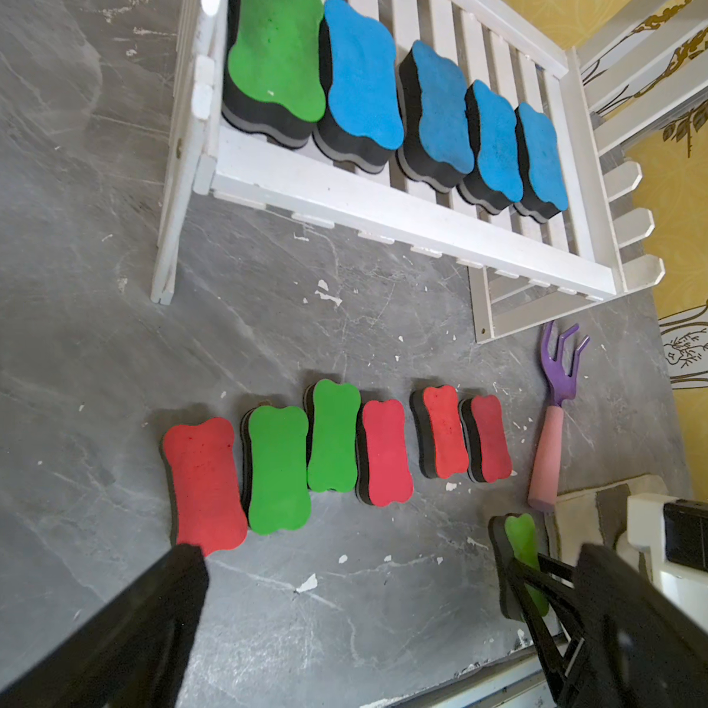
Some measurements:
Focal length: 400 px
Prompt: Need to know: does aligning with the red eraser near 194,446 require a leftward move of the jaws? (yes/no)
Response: yes

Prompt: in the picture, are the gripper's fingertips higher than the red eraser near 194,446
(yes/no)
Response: no

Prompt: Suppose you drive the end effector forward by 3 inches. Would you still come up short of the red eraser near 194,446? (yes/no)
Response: yes

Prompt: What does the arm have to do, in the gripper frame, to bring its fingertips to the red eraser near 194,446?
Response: left 4.3 inches; down 2.5 inches; forward 4.6 inches

